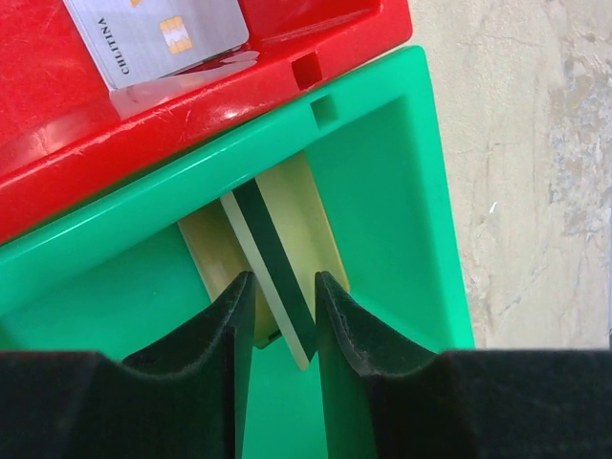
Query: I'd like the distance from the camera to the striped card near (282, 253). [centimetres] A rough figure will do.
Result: 17
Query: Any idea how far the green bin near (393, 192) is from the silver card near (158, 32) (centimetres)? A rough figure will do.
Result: 10
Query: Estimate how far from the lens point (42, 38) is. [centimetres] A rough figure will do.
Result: 13
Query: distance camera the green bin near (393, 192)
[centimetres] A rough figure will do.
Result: 13
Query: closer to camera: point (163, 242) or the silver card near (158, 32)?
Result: silver card near (158, 32)
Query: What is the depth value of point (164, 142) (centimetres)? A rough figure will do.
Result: 8
